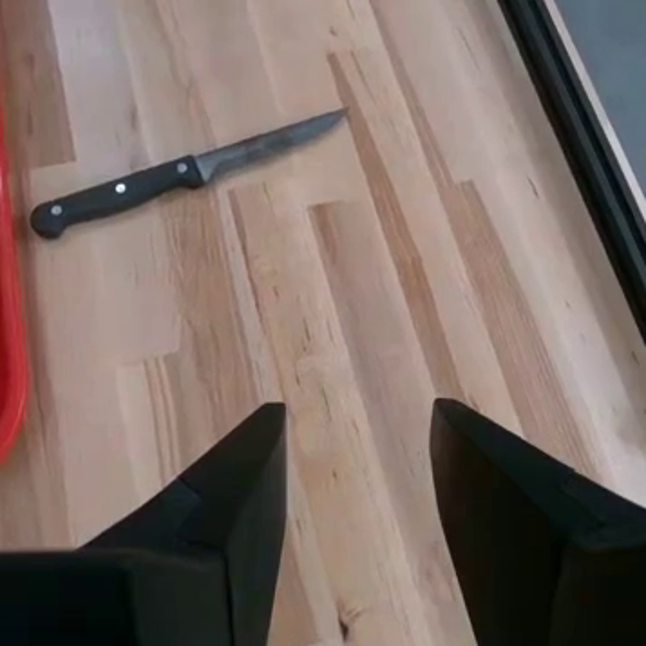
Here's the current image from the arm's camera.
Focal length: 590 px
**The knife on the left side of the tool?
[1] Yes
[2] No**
1

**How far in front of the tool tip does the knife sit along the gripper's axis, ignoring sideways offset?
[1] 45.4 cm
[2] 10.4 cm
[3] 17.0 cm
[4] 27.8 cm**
4

